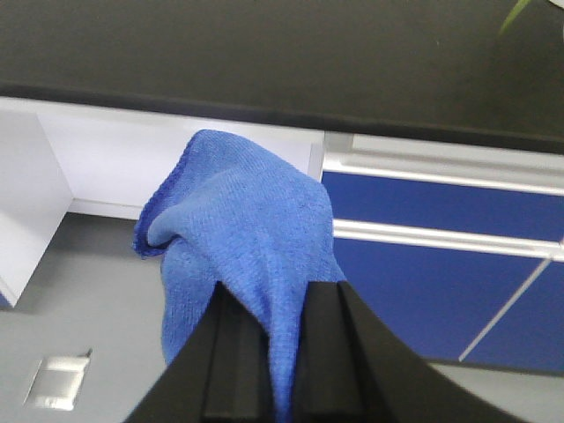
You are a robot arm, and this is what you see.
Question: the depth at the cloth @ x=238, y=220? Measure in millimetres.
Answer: 126

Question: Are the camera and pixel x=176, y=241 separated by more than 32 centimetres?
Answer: No.

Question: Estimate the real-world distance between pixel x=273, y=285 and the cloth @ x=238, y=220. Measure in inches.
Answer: 1.1

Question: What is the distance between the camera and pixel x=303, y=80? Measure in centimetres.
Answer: 59.1

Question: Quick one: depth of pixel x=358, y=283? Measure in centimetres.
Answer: 85.0

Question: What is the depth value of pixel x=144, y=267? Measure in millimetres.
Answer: 1299

